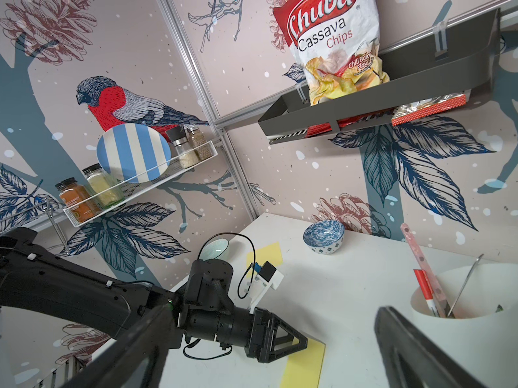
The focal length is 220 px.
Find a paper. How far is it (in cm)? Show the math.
Pixel: (302, 372)
Endpoints: (287, 362), (321, 368)
Size in pixels = √((321 − 287)² + (368 − 362)²) = 35 px
Physical size ≈ 6.1 cm
Distance = focal length × physical size ÷ size in pixels = 220 × 6.1 ÷ 35 = 38.3 cm
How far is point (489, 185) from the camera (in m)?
0.43
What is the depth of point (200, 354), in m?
0.49
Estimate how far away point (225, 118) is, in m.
0.82
